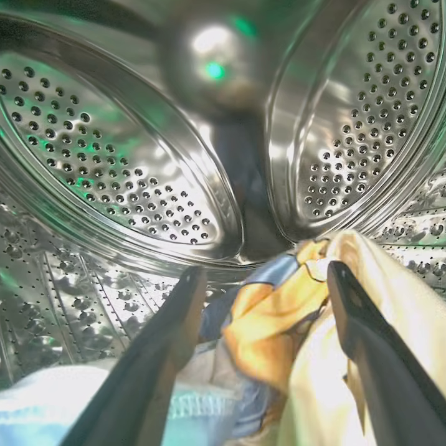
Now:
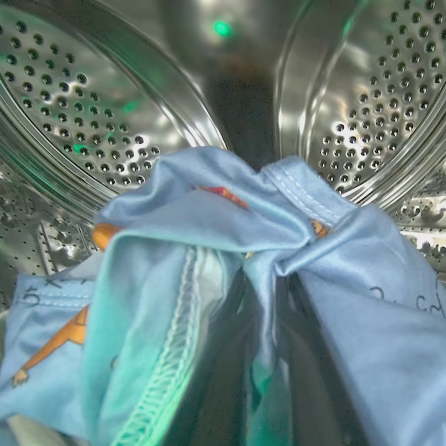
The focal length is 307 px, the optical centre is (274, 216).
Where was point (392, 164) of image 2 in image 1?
[376, 188]
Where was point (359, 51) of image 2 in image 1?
[340, 87]
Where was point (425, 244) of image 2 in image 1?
[411, 261]
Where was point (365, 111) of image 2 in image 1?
[349, 140]
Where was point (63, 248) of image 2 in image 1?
[65, 276]
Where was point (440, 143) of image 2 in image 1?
[420, 167]
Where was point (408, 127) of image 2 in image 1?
[389, 153]
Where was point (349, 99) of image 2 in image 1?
[334, 130]
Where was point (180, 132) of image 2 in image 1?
[176, 163]
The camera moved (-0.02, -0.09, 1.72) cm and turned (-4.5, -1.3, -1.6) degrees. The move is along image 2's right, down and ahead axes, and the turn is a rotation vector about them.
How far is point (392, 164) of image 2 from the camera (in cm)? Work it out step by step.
In image 1: (376, 188)
Lens distortion: small
Without the rotation = (376, 188) rotated by (4.5, 1.3, 1.6) degrees = (386, 166)
Disparity in x = 386 - 392 = -6 px, too small to triangulate
Depth by eye: about 36.5 cm
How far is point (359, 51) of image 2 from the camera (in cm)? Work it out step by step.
In image 1: (340, 87)
Lens distortion: small
Without the rotation = (340, 87) rotated by (4.5, 1.3, 1.6) degrees = (354, 59)
Disparity in y = 59 - 51 = 8 px, too small to triangulate
Depth by eye: about 29.2 cm
